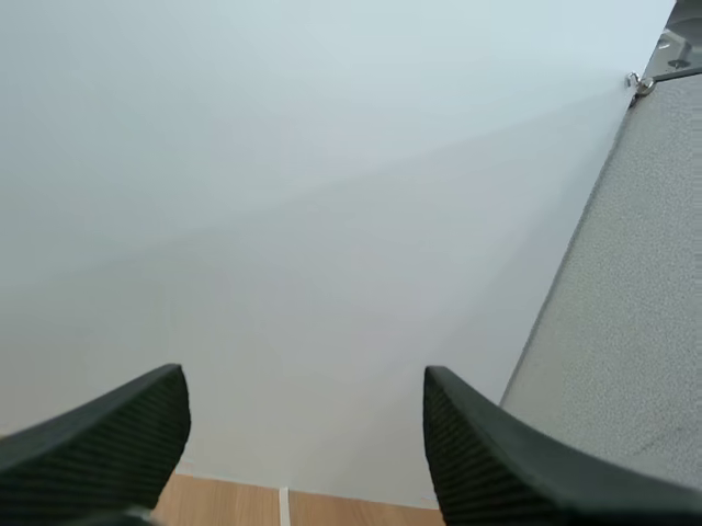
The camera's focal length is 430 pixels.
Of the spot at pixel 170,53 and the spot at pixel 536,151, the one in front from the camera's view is the spot at pixel 170,53.
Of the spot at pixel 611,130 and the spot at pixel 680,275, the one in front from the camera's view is the spot at pixel 680,275.
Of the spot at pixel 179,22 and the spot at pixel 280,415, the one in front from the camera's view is the spot at pixel 179,22.
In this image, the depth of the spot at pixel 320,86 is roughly 432 millimetres.
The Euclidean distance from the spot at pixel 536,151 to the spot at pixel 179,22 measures 405 millimetres.
